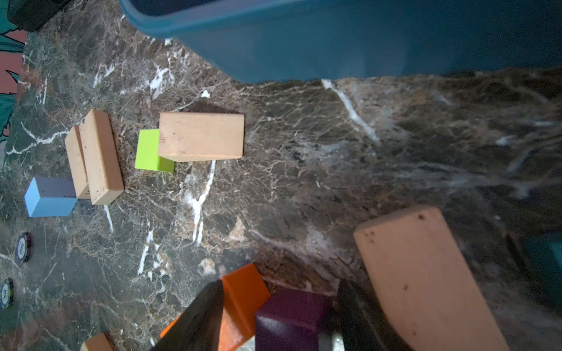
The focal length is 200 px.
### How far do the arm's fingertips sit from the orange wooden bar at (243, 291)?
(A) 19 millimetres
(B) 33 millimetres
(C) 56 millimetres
A

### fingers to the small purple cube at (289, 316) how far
12 millimetres.

